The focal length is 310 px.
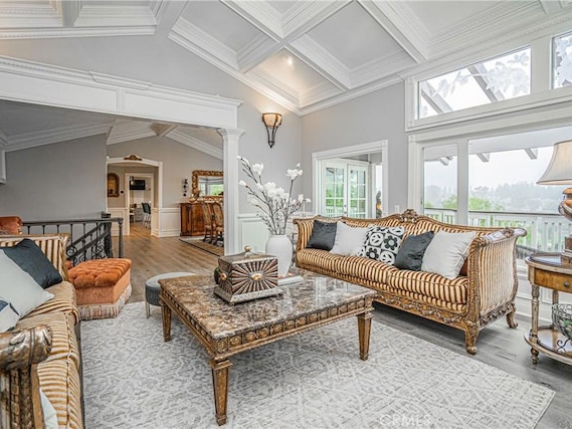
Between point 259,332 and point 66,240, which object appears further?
point 66,240

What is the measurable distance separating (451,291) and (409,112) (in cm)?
242

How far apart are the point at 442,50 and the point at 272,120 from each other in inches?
102

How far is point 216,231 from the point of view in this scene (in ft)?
26.0

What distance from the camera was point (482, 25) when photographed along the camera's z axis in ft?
10.5

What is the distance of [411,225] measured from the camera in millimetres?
3452

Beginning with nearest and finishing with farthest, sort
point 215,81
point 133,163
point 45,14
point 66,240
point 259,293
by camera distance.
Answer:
1. point 259,293
2. point 66,240
3. point 45,14
4. point 215,81
5. point 133,163

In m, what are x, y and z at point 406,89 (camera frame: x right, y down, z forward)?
(1.54, -1.59, 4.00)

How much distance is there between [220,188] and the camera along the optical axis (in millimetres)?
10489

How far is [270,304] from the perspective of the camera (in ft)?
6.52

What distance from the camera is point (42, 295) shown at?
199 centimetres

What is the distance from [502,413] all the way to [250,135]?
4.54 metres

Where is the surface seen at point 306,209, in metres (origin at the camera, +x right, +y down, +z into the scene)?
(0.37, -0.09, 5.70)

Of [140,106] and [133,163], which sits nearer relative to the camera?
[140,106]

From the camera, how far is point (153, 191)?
1052cm

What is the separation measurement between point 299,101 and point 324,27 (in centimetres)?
166

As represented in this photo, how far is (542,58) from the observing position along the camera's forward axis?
2876mm

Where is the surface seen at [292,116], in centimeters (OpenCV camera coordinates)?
(11, -178, 564)

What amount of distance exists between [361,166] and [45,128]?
18.8 feet

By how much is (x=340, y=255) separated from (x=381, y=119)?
203 centimetres

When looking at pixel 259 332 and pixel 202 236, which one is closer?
pixel 259 332

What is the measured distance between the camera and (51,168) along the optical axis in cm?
580

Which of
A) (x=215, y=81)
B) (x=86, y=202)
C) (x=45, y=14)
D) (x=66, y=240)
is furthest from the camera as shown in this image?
(x=86, y=202)
